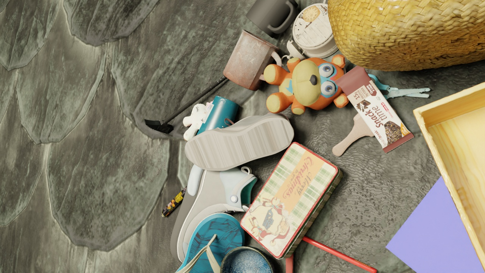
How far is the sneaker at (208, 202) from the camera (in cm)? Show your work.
Edges: (208, 170), (181, 262)
Actual span across the line of sight ≈ 21.2 cm
Span in the image = √((208 - 181)² + (262 - 170)²) = 96 px
Focal length ≈ 350 px
Depth = focal length · actual span / span in the image = 350 · 21.2 / 96 = 77.3 cm
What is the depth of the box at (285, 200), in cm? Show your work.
Edges: (319, 155), (261, 245)
Actual span across the line of sight ≈ 20.7 cm
Span in the image = √((319 - 261)² + (245 - 155)²) = 107 px
Depth = focal length · actual span / span in the image = 350 · 20.7 / 107 = 67.7 cm
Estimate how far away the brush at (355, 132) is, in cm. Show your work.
Edges: (332, 152), (368, 126)
Actual span across the line of sight ≈ 8.2 cm
Span in the image = √((368 - 332)² + (152 - 126)²) = 44 px
Depth = focal length · actual span / span in the image = 350 · 8.2 / 44 = 65.2 cm
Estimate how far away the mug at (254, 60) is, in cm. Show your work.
Edges: (262, 38), (237, 84)
Actual span across the line of sight ≈ 11.3 cm
Span in the image = √((262 - 237)² + (84 - 38)²) = 52 px
Depth = focal length · actual span / span in the image = 350 · 11.3 / 52 = 76.1 cm
